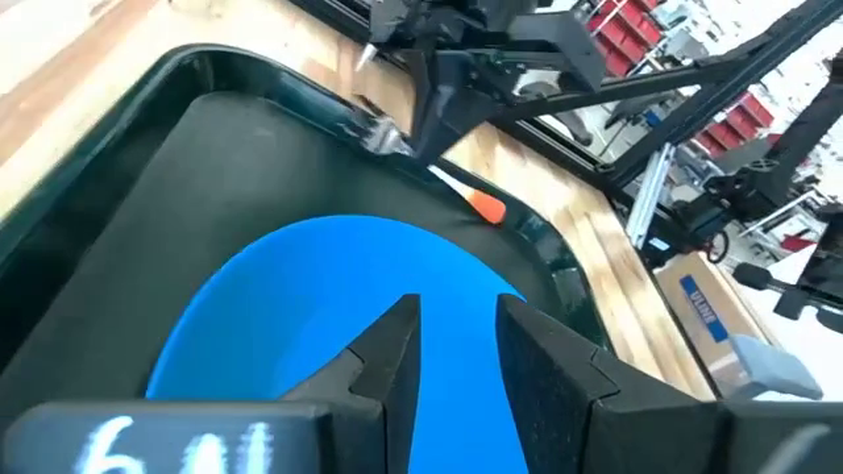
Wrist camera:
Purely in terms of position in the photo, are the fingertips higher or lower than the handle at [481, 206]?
The fingertips are lower in the photo.
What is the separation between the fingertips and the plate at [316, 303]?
The plate at [316, 303] is 127 mm away.
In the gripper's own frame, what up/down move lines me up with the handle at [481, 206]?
It's 46 mm down.
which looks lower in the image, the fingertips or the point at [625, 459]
In the image, the point at [625, 459] appears lower than the fingertips.
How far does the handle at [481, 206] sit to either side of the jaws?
40 mm to the right, approximately.
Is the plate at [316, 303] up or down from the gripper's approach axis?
You'd move down.
